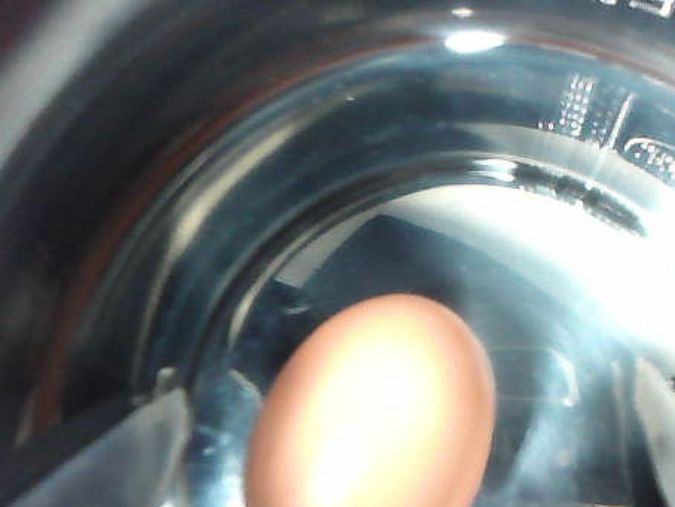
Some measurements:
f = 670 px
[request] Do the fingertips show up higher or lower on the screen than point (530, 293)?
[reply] In the 2D image, the fingertips appear lower than point (530, 293).
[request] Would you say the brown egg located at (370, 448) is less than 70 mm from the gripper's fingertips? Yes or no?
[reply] yes
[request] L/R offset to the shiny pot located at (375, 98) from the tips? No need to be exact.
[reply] 8 mm to the left, roughly.
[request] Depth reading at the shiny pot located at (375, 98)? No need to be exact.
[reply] Maybe 142 mm.
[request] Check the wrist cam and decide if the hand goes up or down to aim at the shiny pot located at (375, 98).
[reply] It's up.
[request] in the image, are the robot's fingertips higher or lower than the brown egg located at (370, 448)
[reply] In the image, the robot's fingertips appear higher than the brown egg located at (370, 448).
